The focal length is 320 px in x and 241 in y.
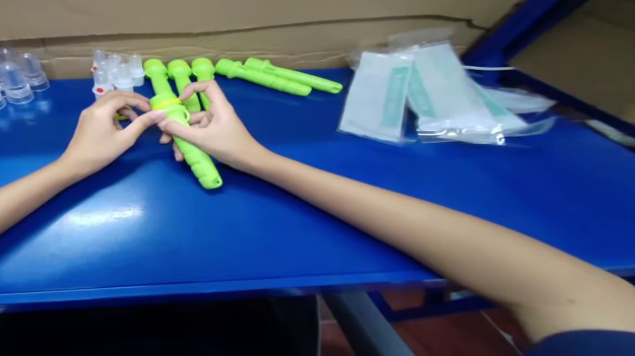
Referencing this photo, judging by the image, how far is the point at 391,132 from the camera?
1.598 ft

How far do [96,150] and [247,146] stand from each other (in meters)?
0.15

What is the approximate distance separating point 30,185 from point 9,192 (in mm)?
19

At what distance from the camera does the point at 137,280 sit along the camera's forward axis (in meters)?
0.25

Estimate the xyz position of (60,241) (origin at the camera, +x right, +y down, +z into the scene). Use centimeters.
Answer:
(-20.2, 8.4, 23.7)

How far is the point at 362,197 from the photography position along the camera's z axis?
0.34 meters

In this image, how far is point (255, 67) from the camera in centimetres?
48.4

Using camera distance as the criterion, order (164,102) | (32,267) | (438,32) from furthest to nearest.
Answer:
(438,32), (164,102), (32,267)

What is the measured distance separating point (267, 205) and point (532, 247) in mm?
169

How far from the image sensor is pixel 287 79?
49.8 centimetres

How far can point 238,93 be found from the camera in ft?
1.58

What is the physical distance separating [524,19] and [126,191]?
663 millimetres

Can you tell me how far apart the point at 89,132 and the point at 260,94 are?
29.1 cm

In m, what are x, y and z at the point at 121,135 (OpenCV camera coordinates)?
(-0.168, -0.047, 0.275)

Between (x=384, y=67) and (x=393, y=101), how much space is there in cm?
8.6

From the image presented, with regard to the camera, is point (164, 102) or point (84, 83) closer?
point (164, 102)

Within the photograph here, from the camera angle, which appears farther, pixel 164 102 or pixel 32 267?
pixel 164 102

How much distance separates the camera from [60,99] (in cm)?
38.6

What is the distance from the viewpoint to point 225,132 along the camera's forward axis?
0.33m

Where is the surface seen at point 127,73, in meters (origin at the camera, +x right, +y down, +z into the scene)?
(-0.222, -0.180, 0.368)

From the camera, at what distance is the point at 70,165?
242mm

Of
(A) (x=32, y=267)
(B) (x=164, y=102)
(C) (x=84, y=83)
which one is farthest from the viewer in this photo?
(C) (x=84, y=83)
